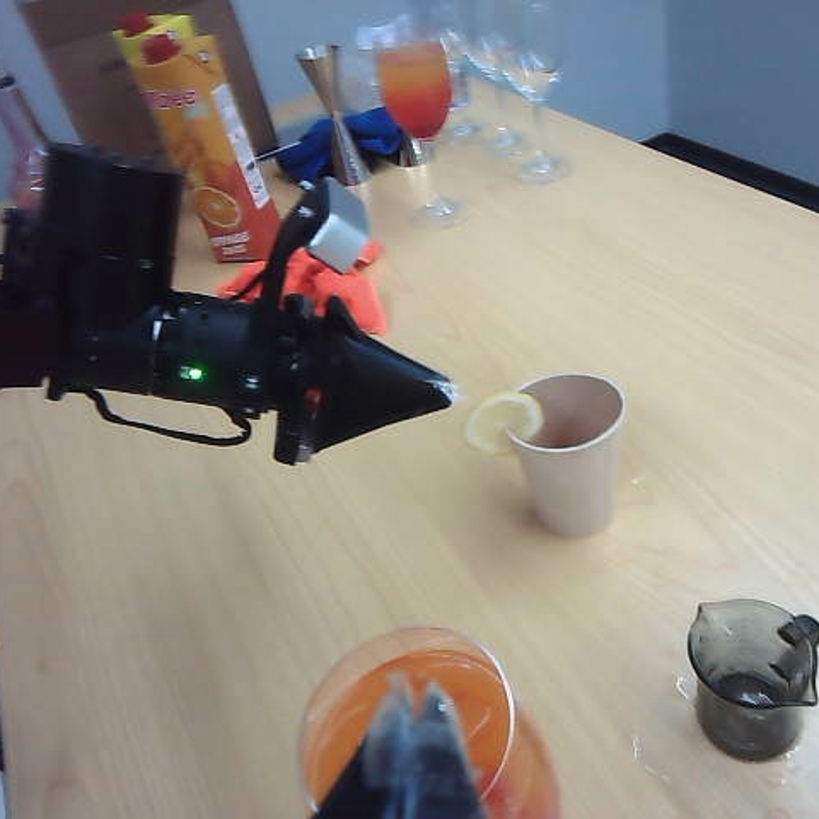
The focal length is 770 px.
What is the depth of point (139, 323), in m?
0.36
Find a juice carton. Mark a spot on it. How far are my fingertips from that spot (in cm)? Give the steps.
Where the fingertips would meet: pixel (418, 709), depth ≈ 9.6 cm
Juice carton: pixel (193, 120), depth ≈ 76.2 cm
Ahead = object depth - fingertip depth = 76.2 - 9.6 = 66.6 cm
Right of the fingertips ≈ -28.2 cm
Down from the fingertips ≈ -31.8 cm
Total distance = √(ahead² + right² + down²) = √(66.6² + (-28.2)² + (-31.8)²) = 79.0 cm
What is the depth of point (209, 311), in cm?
37.3
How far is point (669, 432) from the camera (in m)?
0.58
